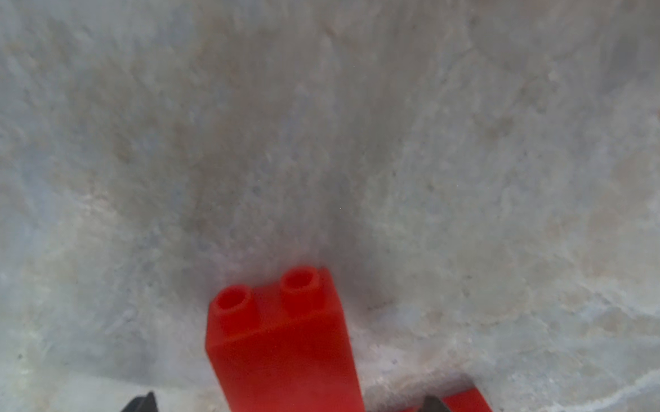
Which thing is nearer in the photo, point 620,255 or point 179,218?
point 179,218

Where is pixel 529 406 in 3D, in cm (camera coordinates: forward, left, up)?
(13.8, -6.6, -6.3)

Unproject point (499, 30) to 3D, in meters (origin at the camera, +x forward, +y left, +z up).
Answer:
(0.083, -0.035, 0.034)

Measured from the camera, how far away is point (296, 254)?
0.094 metres

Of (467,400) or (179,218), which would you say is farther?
(467,400)

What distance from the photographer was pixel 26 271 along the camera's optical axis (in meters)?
0.079

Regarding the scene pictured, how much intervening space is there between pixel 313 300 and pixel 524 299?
6.7 cm

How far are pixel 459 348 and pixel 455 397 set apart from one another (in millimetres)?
18

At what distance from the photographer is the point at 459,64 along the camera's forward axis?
0.084 m

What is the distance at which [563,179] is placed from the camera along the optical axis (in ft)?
0.336

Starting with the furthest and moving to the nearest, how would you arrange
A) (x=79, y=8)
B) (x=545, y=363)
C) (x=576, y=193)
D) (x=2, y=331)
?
(x=545, y=363), (x=576, y=193), (x=2, y=331), (x=79, y=8)

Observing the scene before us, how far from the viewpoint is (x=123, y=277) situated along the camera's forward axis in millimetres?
85

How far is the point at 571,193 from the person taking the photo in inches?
4.13

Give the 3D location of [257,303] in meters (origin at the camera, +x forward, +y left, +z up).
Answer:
(0.089, 0.018, -0.022)

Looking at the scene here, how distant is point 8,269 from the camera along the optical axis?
78 millimetres

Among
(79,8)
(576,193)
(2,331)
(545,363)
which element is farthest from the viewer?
(545,363)

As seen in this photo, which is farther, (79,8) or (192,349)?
(192,349)

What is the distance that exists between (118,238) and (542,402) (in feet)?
0.469

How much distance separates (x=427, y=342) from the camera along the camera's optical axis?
0.380 ft

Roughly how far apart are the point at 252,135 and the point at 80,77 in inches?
1.36

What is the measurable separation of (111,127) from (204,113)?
1.9cm

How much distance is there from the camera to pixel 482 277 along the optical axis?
11.0cm

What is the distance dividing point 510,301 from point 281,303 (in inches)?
2.70
